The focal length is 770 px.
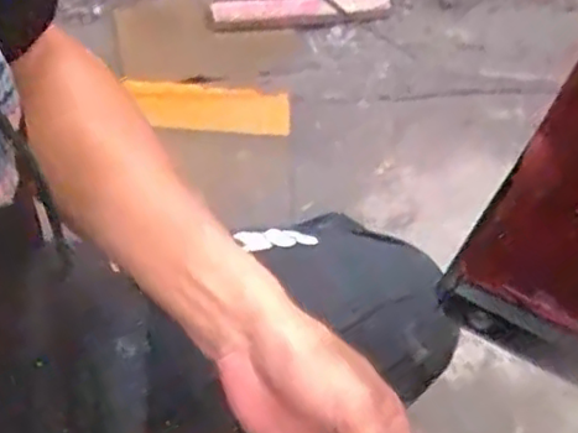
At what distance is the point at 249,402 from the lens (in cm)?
43.0

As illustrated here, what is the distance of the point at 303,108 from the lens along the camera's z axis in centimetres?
106.6

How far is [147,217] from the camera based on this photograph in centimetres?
46.0

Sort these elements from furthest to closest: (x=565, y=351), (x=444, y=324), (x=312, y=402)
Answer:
(x=444, y=324)
(x=565, y=351)
(x=312, y=402)

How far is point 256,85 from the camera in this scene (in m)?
1.07

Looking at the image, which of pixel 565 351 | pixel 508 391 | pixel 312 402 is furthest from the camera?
pixel 508 391

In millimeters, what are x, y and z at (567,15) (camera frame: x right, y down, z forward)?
(432, -313, 1208)

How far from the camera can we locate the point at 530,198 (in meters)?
0.44

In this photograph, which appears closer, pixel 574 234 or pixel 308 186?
pixel 574 234

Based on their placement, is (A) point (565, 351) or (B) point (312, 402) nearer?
(B) point (312, 402)

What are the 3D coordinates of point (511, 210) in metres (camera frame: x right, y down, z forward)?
(0.130, -0.003, 0.452)

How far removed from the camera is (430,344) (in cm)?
64.3

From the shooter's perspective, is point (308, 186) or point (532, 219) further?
point (308, 186)

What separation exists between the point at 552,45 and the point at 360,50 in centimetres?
30.6

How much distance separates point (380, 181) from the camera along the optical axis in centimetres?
98.9

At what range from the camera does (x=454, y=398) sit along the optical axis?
33.31 inches

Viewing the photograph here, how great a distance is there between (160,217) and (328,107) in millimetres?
656

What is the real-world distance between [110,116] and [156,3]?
0.72 m

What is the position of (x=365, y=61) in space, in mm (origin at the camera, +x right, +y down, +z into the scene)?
(112, -226, 1123)

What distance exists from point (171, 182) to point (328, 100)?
25.66 inches

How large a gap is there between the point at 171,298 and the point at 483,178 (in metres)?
0.72

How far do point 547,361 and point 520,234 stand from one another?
82 mm

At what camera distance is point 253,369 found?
1.380ft
